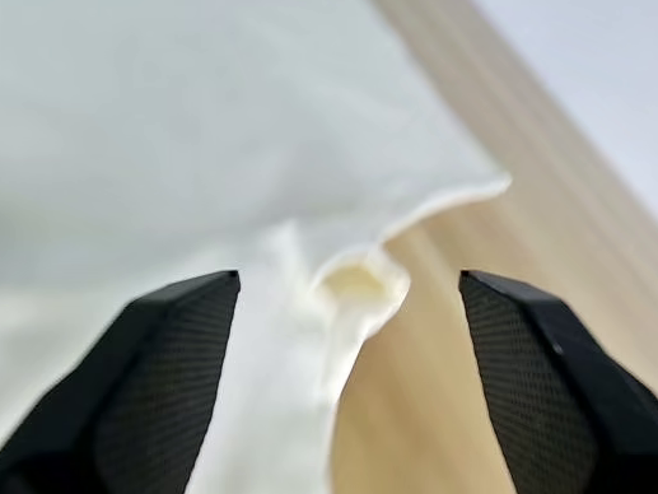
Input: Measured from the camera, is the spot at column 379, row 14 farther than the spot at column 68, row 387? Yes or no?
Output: Yes.
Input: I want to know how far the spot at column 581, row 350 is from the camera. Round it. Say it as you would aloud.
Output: Six centimetres.
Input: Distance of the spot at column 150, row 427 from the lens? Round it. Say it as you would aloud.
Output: Six centimetres.
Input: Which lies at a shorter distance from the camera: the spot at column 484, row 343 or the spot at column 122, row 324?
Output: The spot at column 122, row 324.
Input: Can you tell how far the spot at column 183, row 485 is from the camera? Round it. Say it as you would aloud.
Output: Seven centimetres.
